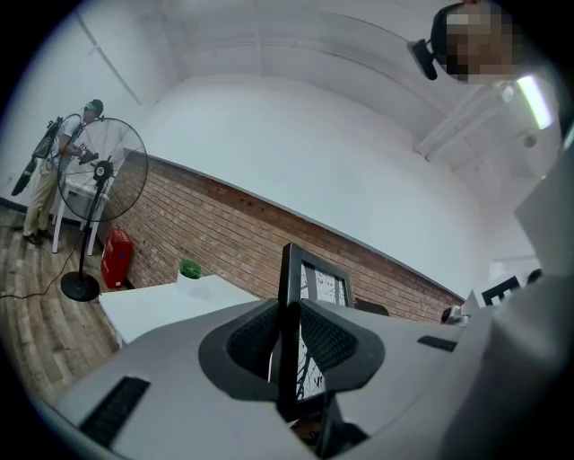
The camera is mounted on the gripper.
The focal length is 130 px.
Operator: Where along the depth axis is the spot at [304, 109], counting from the camera, in inches? Answer in JSON.
Robot: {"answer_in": 41.4}
Operator: Tell me the distance from the viewpoint to the table at [170, 301]. Answer in inches. Answer in JSON.
Robot: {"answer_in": 16.2}
Operator: What's the camera's distance to the spot at [378, 225], in inches? Answer in JSON.
Robot: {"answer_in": 35.5}
Operator: Let me check the distance from the table at [170, 301] to the spot at [195, 241]. Answer in inches. Answer in JSON.
Robot: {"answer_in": 26.6}
Operator: depth of the spot at [291, 208]
Answer in inches. Answer in JSON.
Robot: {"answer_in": 36.2}
Operator: Tell me the distance between the camera and the spot at [195, 241]. Answer in inches. Answer in JSON.
Robot: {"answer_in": 38.8}
Operator: Which sits in front relative to the camera, the spot at [312, 269] or the spot at [206, 127]? Answer in JSON.
Robot: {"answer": "spot at [312, 269]"}
